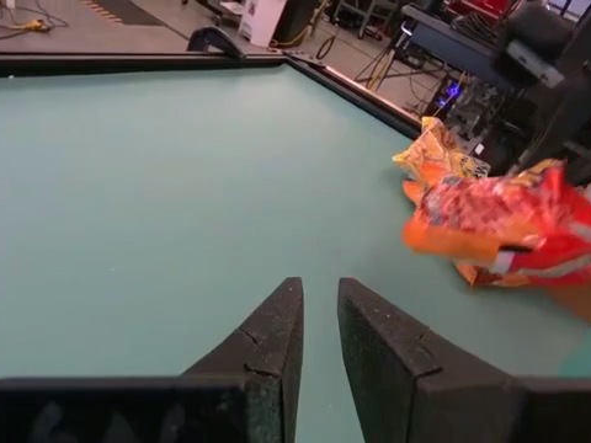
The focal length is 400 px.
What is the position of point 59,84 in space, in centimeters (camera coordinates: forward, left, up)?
(35.3, 21.3, 12.4)

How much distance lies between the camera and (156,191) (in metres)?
0.289

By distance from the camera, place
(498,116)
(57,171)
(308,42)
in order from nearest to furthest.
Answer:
(57,171), (498,116), (308,42)

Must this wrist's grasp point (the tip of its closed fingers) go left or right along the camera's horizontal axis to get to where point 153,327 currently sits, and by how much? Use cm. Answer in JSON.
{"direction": "left", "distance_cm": 8.0}

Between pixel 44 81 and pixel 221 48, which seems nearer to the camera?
pixel 44 81

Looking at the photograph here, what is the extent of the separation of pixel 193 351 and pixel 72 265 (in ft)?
0.269

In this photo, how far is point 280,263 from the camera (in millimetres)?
279

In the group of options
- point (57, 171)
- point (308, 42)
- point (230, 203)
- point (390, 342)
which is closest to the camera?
point (390, 342)

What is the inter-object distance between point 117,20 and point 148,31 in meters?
0.247

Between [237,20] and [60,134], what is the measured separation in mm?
4690

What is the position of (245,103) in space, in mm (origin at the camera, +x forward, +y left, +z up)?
(483, 61, 142)

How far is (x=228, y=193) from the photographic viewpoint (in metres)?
0.322

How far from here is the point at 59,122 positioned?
308 millimetres

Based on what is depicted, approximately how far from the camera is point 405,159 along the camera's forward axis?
0.476 metres

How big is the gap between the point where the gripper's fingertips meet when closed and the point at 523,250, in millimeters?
143

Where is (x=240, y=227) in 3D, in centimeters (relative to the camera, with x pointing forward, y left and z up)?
(29.5, 4.1, -0.4)

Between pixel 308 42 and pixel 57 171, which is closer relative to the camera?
pixel 57 171

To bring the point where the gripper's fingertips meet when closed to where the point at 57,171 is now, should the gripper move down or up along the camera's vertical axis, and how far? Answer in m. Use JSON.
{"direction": "up", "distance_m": 0.054}

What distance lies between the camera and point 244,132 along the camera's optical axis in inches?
16.57

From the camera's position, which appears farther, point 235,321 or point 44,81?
point 44,81

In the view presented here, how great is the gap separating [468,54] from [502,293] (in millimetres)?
777

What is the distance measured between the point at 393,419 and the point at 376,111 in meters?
0.623

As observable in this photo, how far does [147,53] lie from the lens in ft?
1.498

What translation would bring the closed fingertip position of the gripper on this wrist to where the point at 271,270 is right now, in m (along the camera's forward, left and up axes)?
(0.162, 0.024, -0.013)

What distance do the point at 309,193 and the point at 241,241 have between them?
11.2 centimetres

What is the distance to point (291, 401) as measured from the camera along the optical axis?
71 mm

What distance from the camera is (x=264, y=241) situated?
0.291 metres
